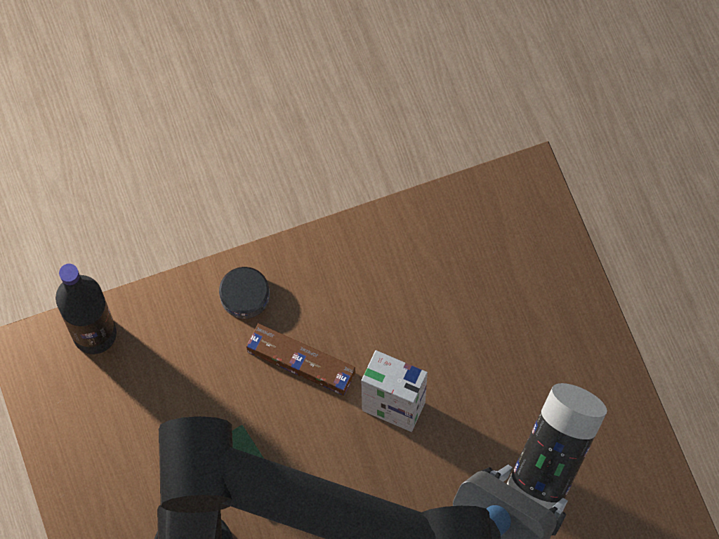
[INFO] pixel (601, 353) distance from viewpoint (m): 3.4
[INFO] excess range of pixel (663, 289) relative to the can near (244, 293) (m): 1.0
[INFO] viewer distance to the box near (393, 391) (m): 3.2
